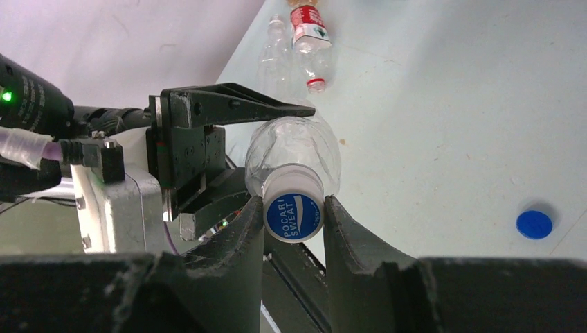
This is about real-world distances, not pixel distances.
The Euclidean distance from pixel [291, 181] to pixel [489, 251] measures 311 mm.
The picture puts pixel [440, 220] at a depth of 370 mm.
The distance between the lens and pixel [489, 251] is 334 mm.
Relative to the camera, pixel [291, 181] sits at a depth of 134 mm.
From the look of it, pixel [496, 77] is 369 mm from the camera.
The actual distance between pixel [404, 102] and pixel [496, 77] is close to 114 mm.
